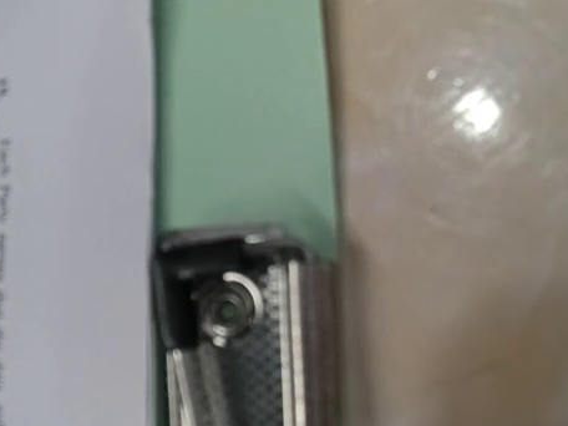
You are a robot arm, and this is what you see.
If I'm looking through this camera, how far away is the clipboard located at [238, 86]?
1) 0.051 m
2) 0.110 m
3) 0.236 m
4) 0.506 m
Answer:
2
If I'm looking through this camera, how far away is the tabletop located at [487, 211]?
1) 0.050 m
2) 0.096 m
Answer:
2
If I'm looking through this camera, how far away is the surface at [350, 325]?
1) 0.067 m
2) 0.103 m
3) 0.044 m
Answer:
2
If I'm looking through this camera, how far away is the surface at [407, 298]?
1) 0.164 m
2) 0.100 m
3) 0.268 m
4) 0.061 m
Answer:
2
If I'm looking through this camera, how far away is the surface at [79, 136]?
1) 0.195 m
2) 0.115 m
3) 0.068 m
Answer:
2
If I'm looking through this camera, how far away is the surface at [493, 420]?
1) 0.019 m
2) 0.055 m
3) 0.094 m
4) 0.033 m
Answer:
3
